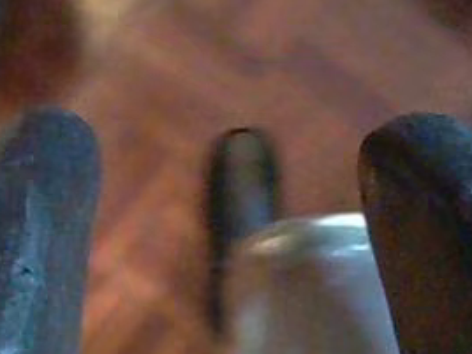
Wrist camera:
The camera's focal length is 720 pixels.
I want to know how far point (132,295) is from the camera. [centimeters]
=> roughly 65.3 centimeters
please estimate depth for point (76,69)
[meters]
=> roughly 0.627 meters
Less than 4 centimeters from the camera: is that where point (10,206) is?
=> no
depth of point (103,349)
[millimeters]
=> roughly 654 millimeters
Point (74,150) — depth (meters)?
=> roughly 0.089 meters
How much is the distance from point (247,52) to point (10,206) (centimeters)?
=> roughly 59.1 centimeters
